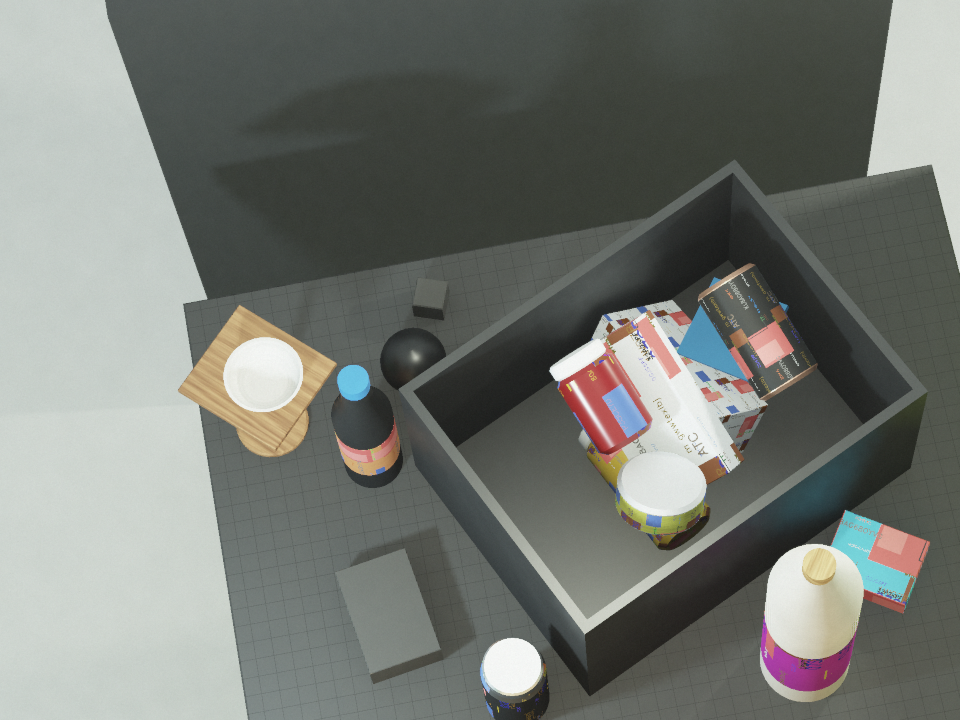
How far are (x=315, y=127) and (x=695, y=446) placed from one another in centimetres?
66.2

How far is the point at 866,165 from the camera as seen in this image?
12.409 feet

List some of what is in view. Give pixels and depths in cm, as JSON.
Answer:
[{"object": "bowl", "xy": [263, 374], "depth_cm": 307.7}]

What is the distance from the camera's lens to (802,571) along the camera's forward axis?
281.1cm

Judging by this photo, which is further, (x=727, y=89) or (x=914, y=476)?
(x=727, y=89)

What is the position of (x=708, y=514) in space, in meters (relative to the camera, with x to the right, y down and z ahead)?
(0.226, 0.153, 3.100)

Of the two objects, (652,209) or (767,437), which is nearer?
(767,437)

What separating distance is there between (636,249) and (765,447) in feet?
0.88

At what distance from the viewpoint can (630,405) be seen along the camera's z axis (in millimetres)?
2975

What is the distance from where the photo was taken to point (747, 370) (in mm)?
3037

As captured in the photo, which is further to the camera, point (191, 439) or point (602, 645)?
point (191, 439)

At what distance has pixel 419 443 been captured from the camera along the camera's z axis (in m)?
3.07

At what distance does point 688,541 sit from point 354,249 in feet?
2.53

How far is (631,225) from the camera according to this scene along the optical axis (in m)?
3.27

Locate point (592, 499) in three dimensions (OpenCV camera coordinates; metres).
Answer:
(0.113, 0.141, 3.157)

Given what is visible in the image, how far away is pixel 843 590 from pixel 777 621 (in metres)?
0.07

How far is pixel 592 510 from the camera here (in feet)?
10.34

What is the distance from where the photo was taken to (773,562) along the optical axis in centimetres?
311.4
